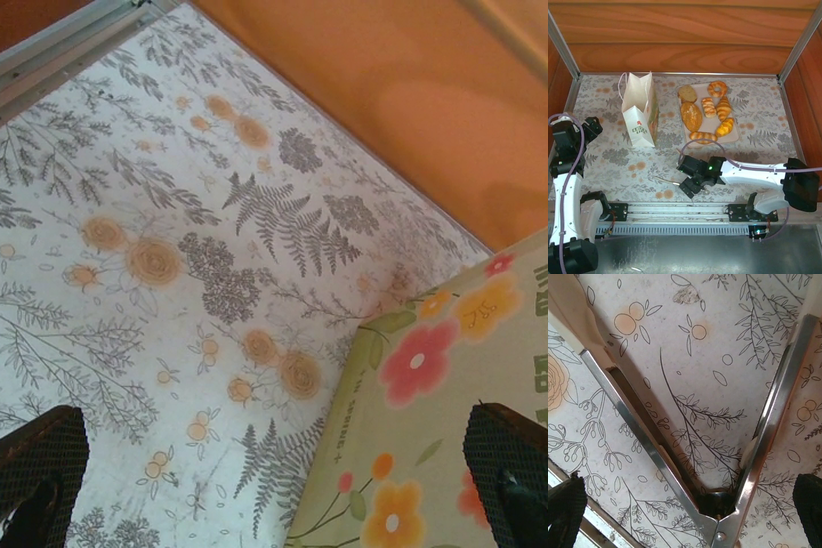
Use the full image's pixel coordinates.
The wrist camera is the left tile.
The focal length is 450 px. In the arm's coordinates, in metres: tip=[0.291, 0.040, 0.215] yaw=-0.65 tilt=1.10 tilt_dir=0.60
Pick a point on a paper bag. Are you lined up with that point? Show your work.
Paper bag: pixel (496, 364)
Going straight down, the gripper lands at: (84, 497)
Gap right in the picture ≈ 0.167 m
Gap up in the picture ≈ 0.059 m
Picture right, in the arm's axes = (cos(yaw), sin(yaw)) = (cos(-0.65), sin(-0.65)) = (0.796, -0.605)
Picture up, in the arm's axes = (-sin(yaw), cos(yaw)) = (0.605, 0.796)
Move = gap right × picture right + gap up × picture up = 0.167 × (0.796, -0.605) + 0.059 × (0.605, 0.796) = (0.169, -0.054) m
Goal = tip + move = (0.291, 0.040) + (0.169, -0.054) = (0.460, -0.014) m
Distance to move = √(0.169² + (-0.054)²) = 0.177 m
Lined up (within 0.02 m)? 0.177 ≥ 0.02, so no
